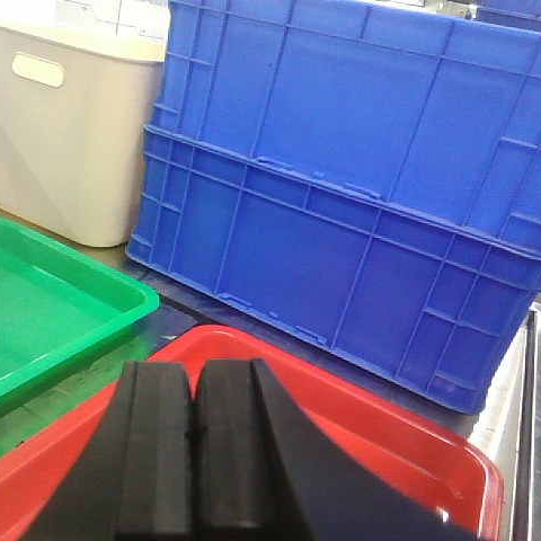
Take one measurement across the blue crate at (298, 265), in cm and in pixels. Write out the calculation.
Real size ~ 39.5 cm
Opposite edges: (140, 211), (512, 338)
Apparent size = sqrt((512 - 140)**2 + (338 - 211)**2) = 393 px
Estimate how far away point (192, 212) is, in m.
0.614
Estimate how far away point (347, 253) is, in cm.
53.3
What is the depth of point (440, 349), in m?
0.508
